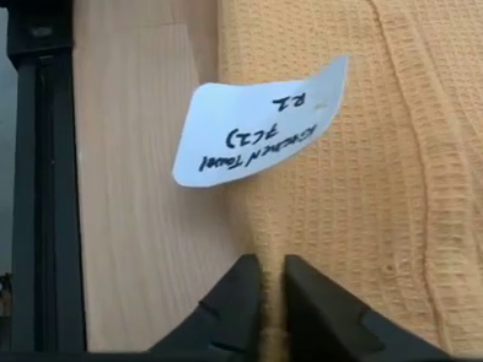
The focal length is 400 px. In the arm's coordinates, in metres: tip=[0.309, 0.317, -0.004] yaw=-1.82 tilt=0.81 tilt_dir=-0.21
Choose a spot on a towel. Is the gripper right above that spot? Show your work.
Towel: at (479, 162)
Where the gripper would land: (273, 273)
Offset right in the picture ~ 0.067 m
Offset up in the picture ~ 0.034 m
Picture right, in the arm's axes = (cos(yaw), sin(yaw)) = (cos(-1.82), sin(-1.82)) = (-0.247, -0.969)
Picture up, in the arm's axes = (-sin(yaw), cos(yaw)) = (0.969, -0.247)
Move = offset right * picture right + offset up * picture up = 0.067 * (-0.247, -0.969) + 0.034 * (0.969, -0.247) = (0.016, -0.073) m
Target = tip + move = (0.309, 0.317) + (0.016, -0.073) = (0.325, 0.244) m
Distance to move = sqrt(0.016**2 + (-0.073)**2) = 0.075 m
Lined up (within 0.02 m)? 0.075 >= 0.02, so no
